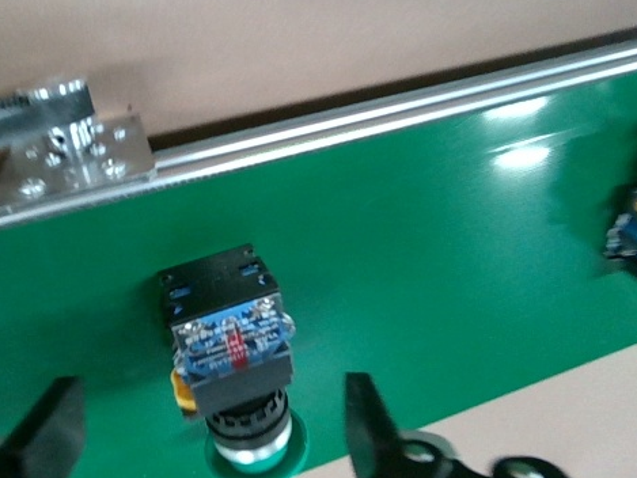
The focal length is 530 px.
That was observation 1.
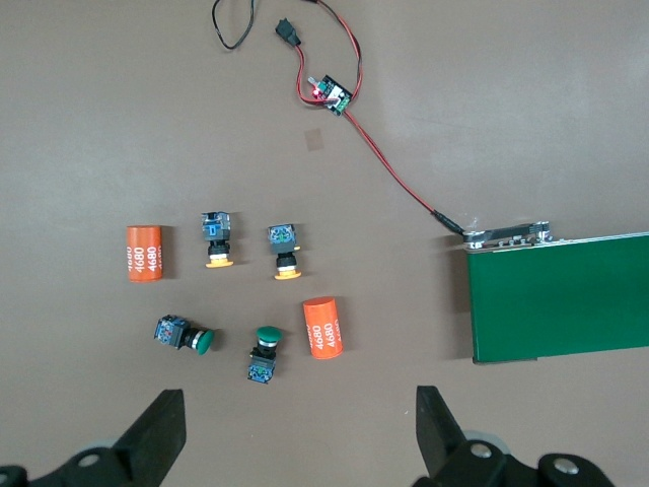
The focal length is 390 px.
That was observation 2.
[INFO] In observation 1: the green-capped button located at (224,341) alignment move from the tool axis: 0.003m to the right, 0.019m up.
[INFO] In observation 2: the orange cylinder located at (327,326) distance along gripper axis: 0.387m.
